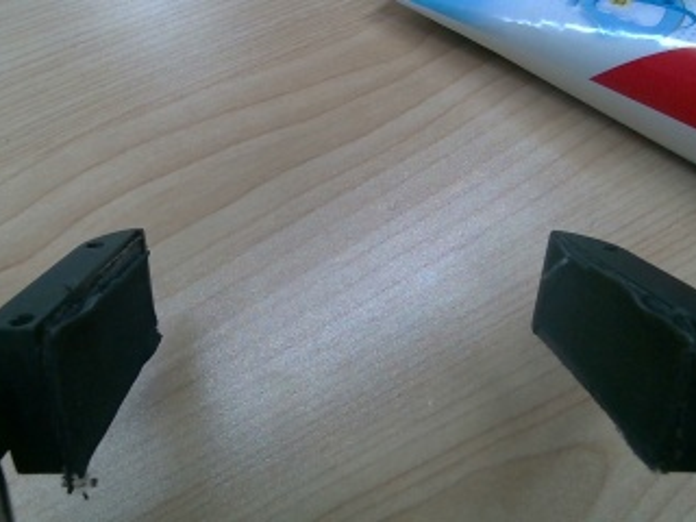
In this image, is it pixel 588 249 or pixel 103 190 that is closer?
pixel 588 249

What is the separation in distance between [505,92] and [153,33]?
120 millimetres

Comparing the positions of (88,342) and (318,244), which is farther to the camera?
(318,244)

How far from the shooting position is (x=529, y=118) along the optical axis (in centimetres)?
15.2

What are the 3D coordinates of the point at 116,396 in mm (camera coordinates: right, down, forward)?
(-40, 23, 79)

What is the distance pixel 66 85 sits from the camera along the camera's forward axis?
145 millimetres

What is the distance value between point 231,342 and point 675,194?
0.133m

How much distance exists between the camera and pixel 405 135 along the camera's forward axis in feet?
0.478

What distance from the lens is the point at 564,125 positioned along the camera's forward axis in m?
0.152

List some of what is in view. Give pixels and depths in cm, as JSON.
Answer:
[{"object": "toothpaste tube", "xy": [657, 75], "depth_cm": 13.2}]

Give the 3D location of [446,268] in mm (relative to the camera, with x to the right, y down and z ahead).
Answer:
(26, 2, 127)

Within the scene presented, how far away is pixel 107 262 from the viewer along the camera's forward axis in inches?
3.08

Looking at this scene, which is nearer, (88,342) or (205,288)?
(88,342)

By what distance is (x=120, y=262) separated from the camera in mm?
81

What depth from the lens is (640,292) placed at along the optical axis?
0.250ft

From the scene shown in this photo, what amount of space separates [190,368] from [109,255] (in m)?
0.041

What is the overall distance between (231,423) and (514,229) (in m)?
0.090

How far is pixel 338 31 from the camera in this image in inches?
6.46
